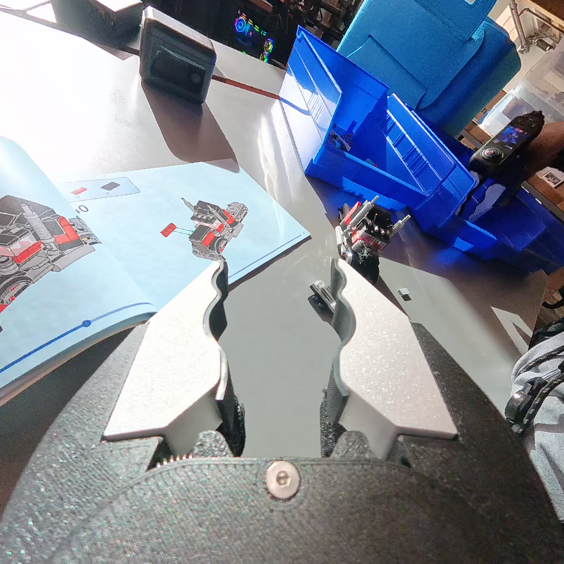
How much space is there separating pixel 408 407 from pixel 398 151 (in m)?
0.540

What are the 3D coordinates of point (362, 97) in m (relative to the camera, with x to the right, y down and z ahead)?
(0.161, -0.367, 0.574)

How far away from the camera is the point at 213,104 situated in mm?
384

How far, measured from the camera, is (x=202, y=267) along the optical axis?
206 mm

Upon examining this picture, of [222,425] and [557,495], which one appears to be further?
[557,495]

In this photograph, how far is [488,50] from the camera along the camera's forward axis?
52.8 centimetres

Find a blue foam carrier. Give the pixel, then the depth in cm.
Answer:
(428, 30), 56.4 cm

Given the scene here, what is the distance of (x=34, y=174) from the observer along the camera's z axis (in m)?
0.151

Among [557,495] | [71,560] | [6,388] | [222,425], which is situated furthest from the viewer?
[557,495]

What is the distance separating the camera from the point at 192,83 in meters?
0.340

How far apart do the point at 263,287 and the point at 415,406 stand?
0.167 m

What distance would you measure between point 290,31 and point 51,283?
392.0 centimetres

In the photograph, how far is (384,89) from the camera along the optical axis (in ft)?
1.868

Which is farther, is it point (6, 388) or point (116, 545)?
point (6, 388)

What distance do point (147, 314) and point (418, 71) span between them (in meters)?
0.725

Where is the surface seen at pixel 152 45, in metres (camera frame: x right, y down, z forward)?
(-0.137, -0.248, 0.304)

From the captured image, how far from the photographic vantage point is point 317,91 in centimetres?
38.0

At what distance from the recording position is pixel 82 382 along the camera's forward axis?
0.130 m
